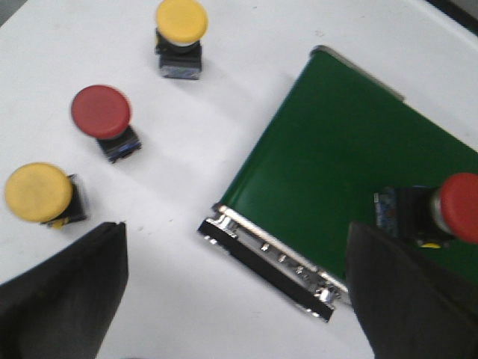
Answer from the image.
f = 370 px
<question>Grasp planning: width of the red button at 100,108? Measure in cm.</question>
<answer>3.8 cm, roughly.</answer>
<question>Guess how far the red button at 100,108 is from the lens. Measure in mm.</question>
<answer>The depth is 246 mm.</answer>
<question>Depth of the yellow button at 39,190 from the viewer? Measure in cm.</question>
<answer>It's about 22.8 cm away.</answer>
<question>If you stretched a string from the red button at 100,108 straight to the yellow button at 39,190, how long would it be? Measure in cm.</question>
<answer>Roughly 6.4 cm in a straight line.</answer>
